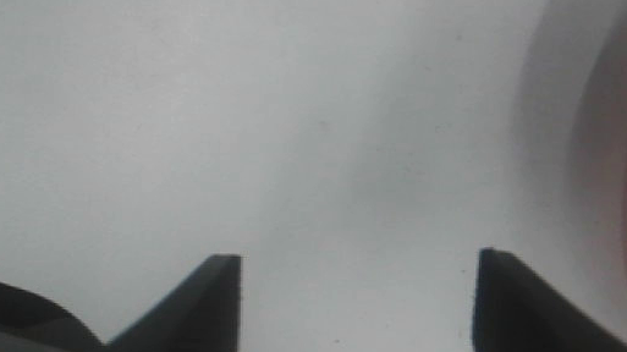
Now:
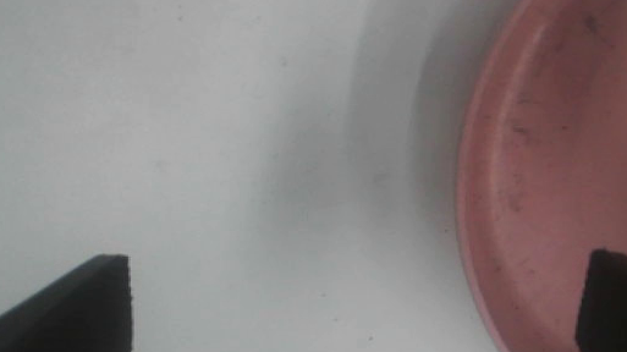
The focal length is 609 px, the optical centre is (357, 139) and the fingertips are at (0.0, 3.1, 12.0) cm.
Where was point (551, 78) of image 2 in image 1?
out of view
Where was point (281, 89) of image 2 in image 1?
[453, 63]
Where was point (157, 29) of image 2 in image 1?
out of view
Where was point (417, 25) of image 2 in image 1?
[601, 10]
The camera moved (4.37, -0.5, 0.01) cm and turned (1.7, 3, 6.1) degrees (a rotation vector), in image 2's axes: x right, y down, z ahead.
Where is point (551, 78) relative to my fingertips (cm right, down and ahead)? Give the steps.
In image 1: out of view, so can't triangulate
Depth by eye ≈ 21.0 cm
Right of the camera = (x − centre x) × depth / focal length = (551 − 357) × 21.0 / 609 = 6.7 cm
Down from the camera = (y − centre y) × depth / focal length = (78 − 139) × 21.0 / 609 = -2.1 cm
From the fingertips = (right, down, depth) − fingertips = (6.7, -2.1, 21.0) − (0.0, 3.1, 12.0) = (6.7, -5.2, 9.0) cm
Between the fingers? no
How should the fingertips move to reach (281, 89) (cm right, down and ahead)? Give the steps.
In image 1: (453, 63)
Lens distortion: small
Corrected for the turn = (453, 63) rotated by (-1.7, -3, -6.1) degrees = (413, 74)
Parallax in x = 413 − 281 = 132 px
Pixels from centre = 413 − 357 = 56 px
Depth = (focal length × move right − pixels from centre × move ahead) / parallax = (609 × 4.37 − 56 × 0.01) / 132 = (2661.33 − 0.56) / 132 = 2660.77 / 132 = 20.2 cm
Right of the camera = (x − centre x) × depth / focal length = (281 − 357) × 20.2 / 609 = -2.5 cm
Down from the camera = (y − centre y) × depth / focal length = (89 − 139) × 20.2 / 609 = -1.7 cm
From the fingertips = (right, down, depth) − fingertips = (-2.5, -1.7, 20.2) − (0.0, 3.1, 12.0) = (-2.5, -4.8, 8.2) cm
Between the fingers? no
